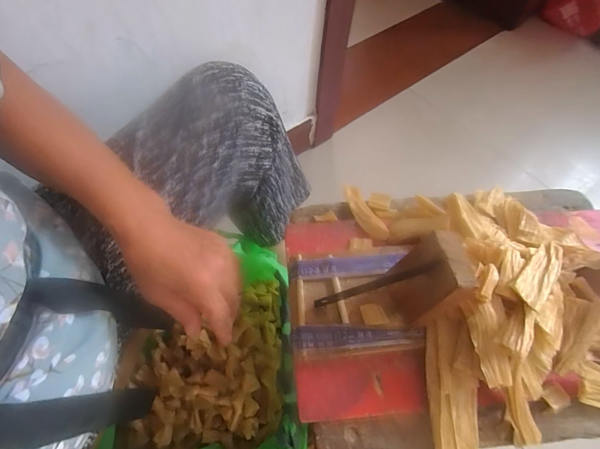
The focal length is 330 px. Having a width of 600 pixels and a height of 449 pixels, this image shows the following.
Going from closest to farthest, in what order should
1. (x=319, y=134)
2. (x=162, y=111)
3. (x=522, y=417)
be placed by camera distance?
1. (x=522, y=417)
2. (x=162, y=111)
3. (x=319, y=134)

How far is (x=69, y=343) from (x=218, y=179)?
220mm

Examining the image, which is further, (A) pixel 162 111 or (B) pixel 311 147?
(B) pixel 311 147

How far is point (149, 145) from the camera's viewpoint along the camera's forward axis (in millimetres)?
363

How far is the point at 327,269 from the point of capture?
0.28 meters

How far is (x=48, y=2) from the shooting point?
370 millimetres

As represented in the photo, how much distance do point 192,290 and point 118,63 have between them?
14.58 inches

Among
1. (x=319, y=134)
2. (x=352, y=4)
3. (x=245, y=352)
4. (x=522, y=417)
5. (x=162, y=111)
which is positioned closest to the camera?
(x=522, y=417)

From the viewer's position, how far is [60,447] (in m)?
0.26

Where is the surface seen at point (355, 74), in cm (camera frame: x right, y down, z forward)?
(18.2, -49.9, 110.9)

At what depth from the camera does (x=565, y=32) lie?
51.07 inches

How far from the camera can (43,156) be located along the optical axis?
0.932 ft

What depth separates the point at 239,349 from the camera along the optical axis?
0.48m

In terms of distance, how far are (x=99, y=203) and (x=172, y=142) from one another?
0.371 ft

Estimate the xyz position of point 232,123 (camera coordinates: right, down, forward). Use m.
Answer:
(-0.077, -0.115, 0.381)

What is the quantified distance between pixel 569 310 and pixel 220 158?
0.36 metres

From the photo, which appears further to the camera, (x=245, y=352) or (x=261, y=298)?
(x=261, y=298)

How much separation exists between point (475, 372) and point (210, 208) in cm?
31.9

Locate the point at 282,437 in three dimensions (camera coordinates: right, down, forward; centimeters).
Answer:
(-2.3, 28.4, 44.5)

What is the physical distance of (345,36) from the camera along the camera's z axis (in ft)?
2.40

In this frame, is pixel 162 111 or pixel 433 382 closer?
pixel 433 382

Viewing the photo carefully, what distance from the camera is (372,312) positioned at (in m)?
0.26

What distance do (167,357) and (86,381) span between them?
0.25 meters
